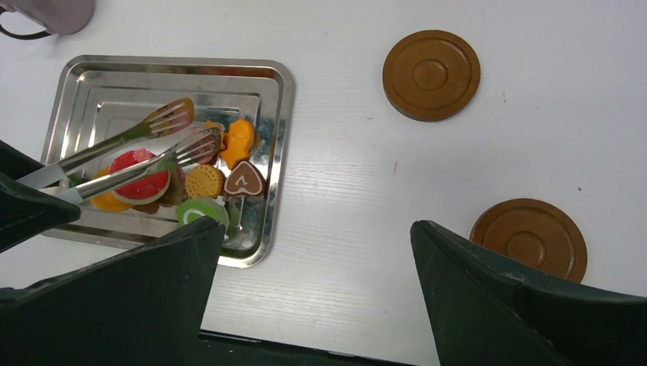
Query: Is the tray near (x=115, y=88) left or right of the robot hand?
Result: Left.
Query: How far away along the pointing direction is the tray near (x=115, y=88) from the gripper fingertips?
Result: Approx. 31.4 cm.
